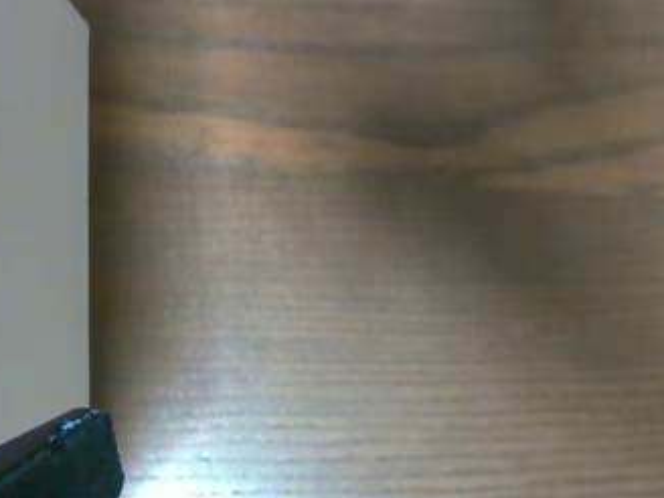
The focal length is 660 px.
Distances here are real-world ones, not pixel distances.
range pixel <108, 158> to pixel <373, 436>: 137 mm
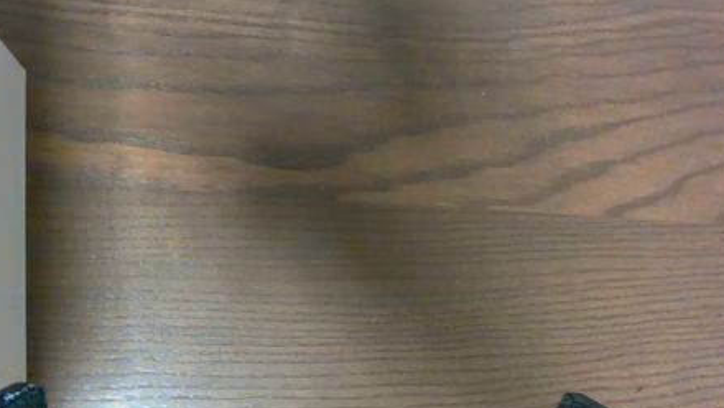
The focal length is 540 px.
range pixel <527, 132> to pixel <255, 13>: 149 mm
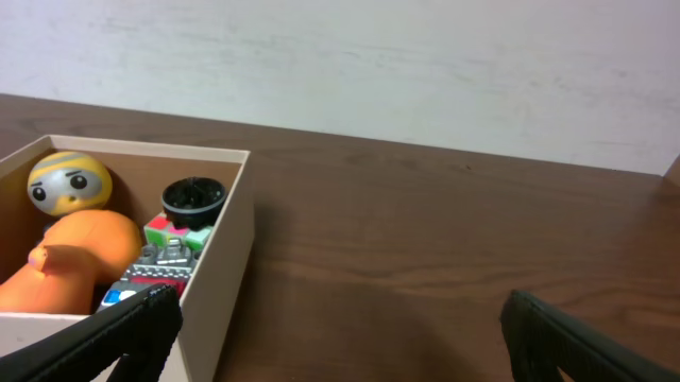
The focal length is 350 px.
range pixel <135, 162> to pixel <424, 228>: 309 mm
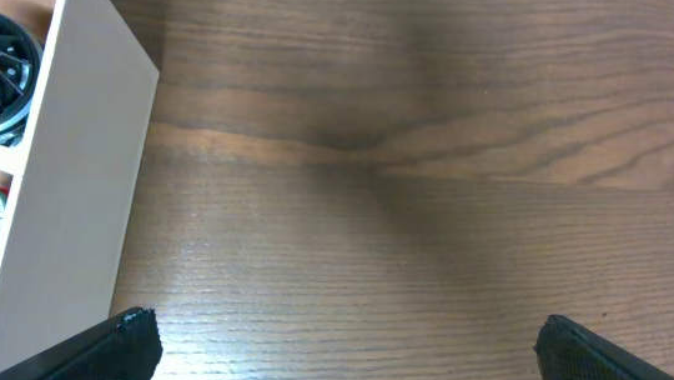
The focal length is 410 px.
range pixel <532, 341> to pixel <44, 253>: 265 mm
